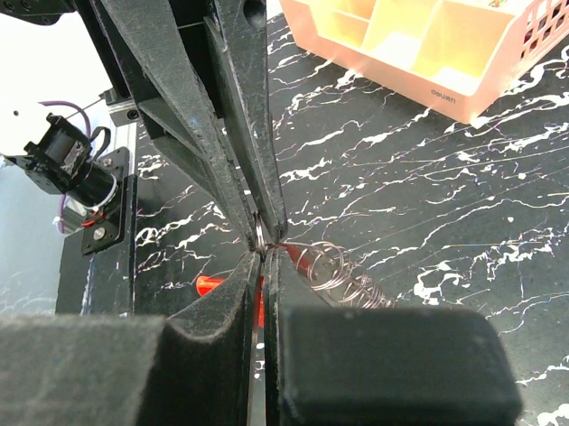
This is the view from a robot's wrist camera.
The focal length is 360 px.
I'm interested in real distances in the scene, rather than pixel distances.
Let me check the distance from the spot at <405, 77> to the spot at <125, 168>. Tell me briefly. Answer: Around 44 centimetres.
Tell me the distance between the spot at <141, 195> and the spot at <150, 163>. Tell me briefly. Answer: Estimated: 6 centimetres.
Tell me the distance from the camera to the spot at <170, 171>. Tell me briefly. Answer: The camera is 53 centimetres from the spot at <170, 171>.
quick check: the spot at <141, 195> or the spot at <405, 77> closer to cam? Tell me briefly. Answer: The spot at <405, 77> is the nearer one.
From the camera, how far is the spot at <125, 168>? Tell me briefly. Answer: I'd say 58 centimetres.
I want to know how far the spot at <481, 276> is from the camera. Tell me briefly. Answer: Roughly 30 centimetres.
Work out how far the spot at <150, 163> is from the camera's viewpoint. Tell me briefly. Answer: About 56 centimetres.
